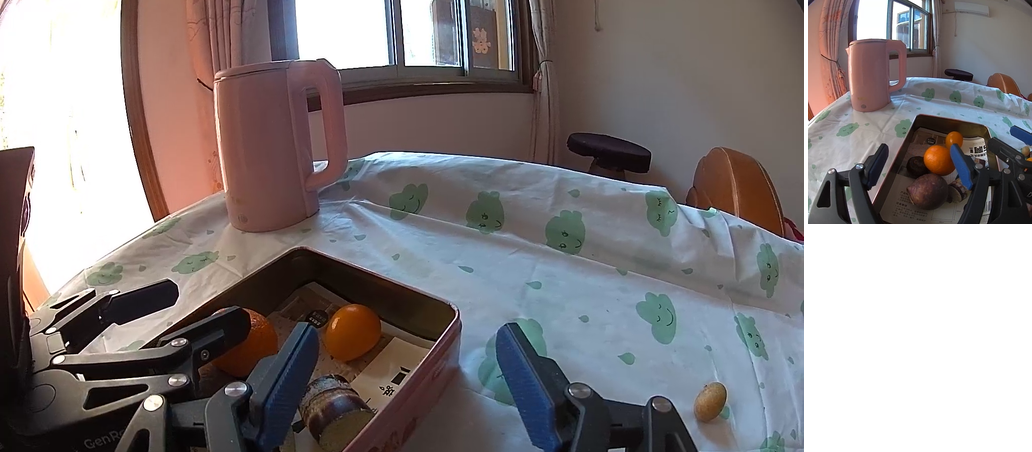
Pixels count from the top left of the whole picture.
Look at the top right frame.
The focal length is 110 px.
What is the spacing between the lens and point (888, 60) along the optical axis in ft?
0.909

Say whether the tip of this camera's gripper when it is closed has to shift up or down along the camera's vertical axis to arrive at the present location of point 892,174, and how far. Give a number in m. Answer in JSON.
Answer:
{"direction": "down", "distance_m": 0.040}

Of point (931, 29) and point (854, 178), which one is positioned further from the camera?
point (931, 29)

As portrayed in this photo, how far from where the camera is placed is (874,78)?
0.266m

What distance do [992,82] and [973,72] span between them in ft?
2.377

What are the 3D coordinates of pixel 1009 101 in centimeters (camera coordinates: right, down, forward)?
(36.7, -5.0, 31.9)

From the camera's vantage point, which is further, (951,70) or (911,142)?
(951,70)

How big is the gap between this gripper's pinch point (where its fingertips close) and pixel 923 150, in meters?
0.065

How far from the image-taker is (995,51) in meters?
1.589

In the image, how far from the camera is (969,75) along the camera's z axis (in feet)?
5.775

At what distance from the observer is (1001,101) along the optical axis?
329 millimetres

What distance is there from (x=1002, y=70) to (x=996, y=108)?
2289mm

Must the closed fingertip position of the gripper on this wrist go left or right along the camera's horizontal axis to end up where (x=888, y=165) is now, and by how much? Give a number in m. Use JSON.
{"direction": "left", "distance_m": 0.052}

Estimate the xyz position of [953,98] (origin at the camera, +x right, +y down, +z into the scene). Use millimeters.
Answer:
(117, -49, 356)

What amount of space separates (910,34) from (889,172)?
75.30 inches

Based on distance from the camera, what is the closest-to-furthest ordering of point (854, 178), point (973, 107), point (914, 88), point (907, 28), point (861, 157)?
point (854, 178)
point (861, 157)
point (973, 107)
point (914, 88)
point (907, 28)

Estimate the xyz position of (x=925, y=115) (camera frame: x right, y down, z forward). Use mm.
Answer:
(10, 6, 207)

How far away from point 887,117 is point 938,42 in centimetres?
225.3

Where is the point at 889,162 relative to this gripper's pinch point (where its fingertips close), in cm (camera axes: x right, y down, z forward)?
(-5.1, 4.4, 3.2)

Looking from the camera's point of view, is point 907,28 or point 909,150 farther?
point 907,28

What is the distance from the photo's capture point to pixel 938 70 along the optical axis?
86.20 inches

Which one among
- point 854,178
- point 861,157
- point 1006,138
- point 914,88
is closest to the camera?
point 854,178

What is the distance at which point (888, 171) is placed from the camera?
0.339 feet

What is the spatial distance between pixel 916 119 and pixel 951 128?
0.073 metres

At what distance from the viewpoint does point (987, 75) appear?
1948 millimetres

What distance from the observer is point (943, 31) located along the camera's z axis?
190.6 cm

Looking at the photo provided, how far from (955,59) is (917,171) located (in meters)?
2.538
